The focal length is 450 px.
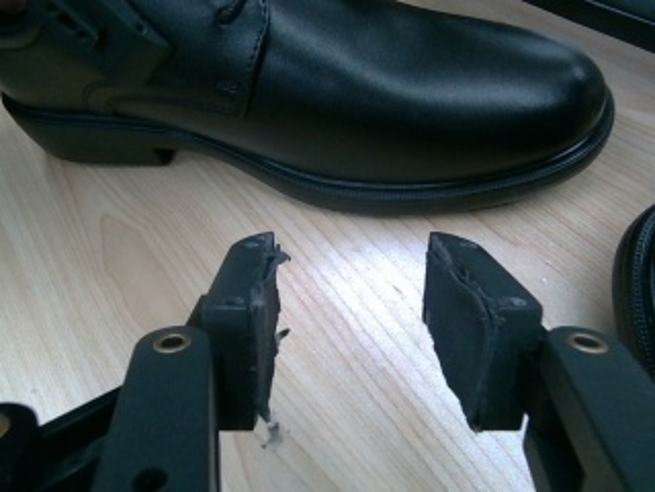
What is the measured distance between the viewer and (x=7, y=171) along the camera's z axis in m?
0.254

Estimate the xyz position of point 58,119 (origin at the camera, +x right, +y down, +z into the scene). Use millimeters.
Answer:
(-131, -61, 211)

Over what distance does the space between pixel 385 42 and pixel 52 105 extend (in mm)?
155

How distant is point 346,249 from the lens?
0.192 metres

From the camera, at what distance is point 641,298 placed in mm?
135

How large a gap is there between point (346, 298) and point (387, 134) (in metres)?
0.067

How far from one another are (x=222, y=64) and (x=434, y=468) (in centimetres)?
16.4

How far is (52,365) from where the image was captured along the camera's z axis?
19.2 cm

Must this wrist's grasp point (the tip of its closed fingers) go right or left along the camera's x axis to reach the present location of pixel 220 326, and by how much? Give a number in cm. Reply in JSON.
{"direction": "left", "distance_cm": 2.4}

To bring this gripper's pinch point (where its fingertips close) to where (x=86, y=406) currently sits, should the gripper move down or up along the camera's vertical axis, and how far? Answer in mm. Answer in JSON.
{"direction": "down", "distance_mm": 18}

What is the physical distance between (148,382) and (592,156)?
7.18 inches

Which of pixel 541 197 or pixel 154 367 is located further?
pixel 541 197

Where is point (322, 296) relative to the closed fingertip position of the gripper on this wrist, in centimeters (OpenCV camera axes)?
(-0.8, 1.4, 7.2)

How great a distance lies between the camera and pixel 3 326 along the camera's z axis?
205 mm

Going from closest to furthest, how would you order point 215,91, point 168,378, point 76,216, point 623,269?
point 168,378
point 623,269
point 215,91
point 76,216

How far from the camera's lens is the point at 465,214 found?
191 millimetres

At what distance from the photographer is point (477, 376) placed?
7.8 centimetres

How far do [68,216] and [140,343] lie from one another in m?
0.194

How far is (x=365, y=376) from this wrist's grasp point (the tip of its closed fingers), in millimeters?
70

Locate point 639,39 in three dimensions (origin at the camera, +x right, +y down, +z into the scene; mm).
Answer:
(147, -97, 212)

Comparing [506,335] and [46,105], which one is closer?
[506,335]

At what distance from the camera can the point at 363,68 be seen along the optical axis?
166 millimetres

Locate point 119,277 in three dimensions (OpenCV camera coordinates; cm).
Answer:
(-9.8, 1.5, 20.6)

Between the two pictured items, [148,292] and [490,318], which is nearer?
[490,318]

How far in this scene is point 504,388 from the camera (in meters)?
0.077

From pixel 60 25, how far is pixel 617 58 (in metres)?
0.245

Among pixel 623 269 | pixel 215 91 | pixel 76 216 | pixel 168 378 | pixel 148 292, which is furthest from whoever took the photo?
pixel 76 216
